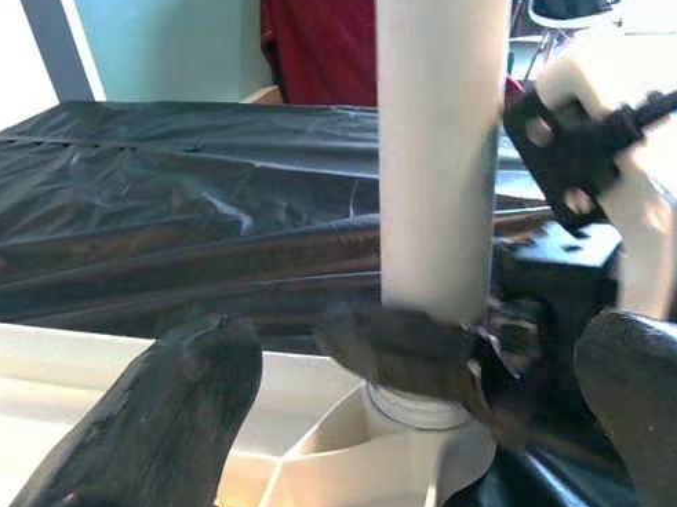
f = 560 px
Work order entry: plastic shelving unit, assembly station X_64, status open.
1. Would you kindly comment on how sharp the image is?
The image is somewhat soft, with motion blur on the dark gripper parts and the object at the right.
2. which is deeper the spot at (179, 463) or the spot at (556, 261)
Of the two, the spot at (179, 463) and the spot at (556, 261), the farther is the spot at (556, 261).
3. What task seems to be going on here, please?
Assembling a plastic shelf
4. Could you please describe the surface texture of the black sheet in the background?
Shiny and wrinkled
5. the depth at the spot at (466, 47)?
The distance between the lens and the spot at (466, 47) is 131 mm.
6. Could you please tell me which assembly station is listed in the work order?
X_64
